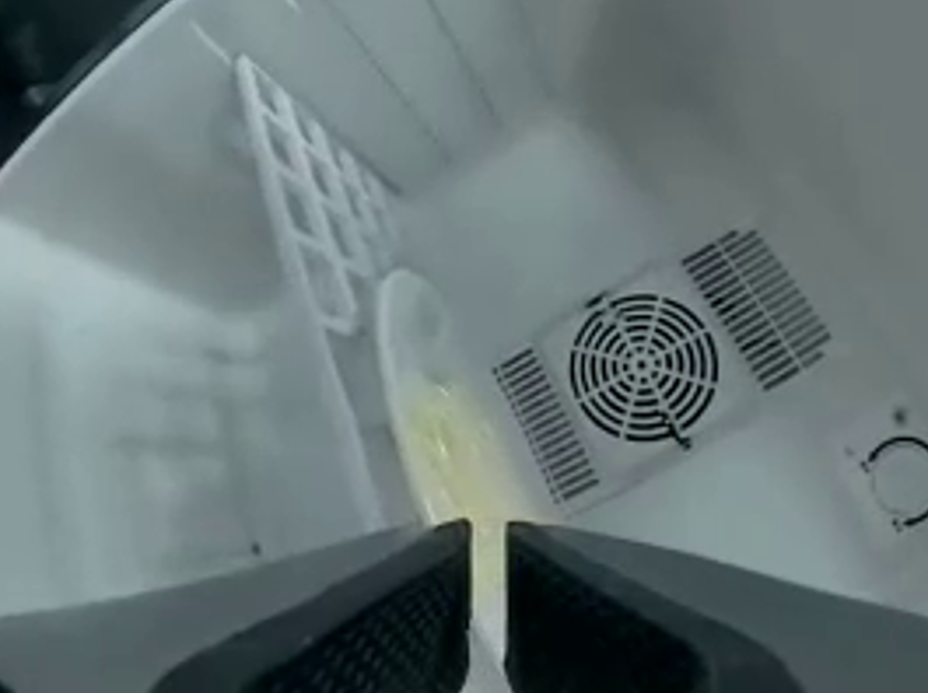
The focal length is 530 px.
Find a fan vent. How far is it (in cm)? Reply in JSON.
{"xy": [646, 355], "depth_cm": 28.1}
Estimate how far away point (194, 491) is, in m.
0.265
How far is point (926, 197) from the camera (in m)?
0.183
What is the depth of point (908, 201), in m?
0.194
